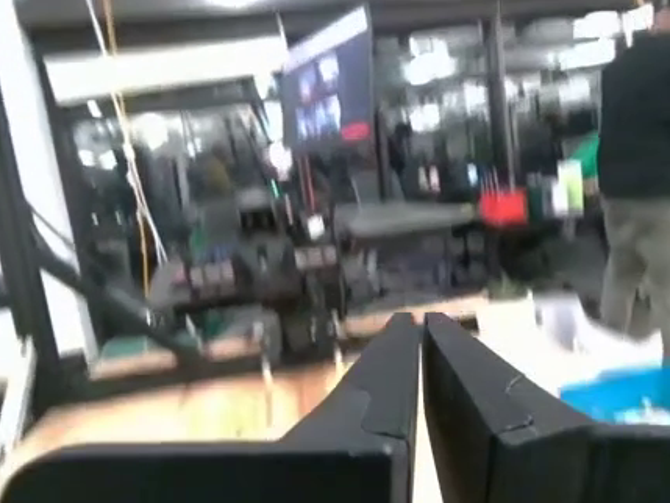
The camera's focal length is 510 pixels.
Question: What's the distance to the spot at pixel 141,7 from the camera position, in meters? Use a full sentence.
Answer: From where the picture was taken, the spot at pixel 141,7 is about 3.38 m away.

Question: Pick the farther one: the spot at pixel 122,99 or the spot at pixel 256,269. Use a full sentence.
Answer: Between the spot at pixel 122,99 and the spot at pixel 256,269, the object deeper in the scene is the spot at pixel 122,99.

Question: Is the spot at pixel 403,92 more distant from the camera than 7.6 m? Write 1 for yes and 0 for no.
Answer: 0

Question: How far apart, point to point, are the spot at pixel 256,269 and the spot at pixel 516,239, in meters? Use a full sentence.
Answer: distance from the spot at pixel 256,269 to the spot at pixel 516,239 is roughly 2.47 m

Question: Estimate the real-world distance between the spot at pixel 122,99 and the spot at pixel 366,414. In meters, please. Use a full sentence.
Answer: The spot at pixel 366,414 lies at a distance from the spot at pixel 122,99 of about 3.97 m.

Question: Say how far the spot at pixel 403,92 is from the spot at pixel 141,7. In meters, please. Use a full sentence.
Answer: From the spot at pixel 403,92 to the spot at pixel 141,7 it is 1.84 m.

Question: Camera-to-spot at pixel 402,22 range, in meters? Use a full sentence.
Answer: The distance between the lens and the spot at pixel 402,22 is 3.52 m.

